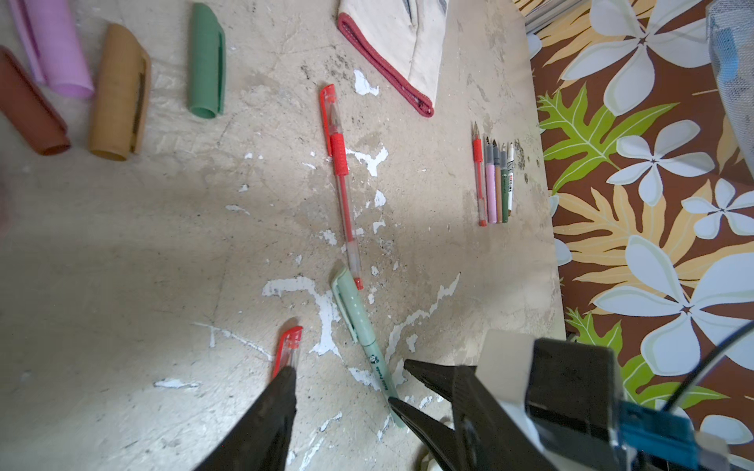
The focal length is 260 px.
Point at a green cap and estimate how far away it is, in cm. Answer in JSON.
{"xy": [344, 285], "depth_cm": 18.7}
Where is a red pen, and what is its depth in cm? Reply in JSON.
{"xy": [328, 99], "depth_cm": 20.0}
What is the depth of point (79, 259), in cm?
11.2
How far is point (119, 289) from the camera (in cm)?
11.9
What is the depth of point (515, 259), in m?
0.430
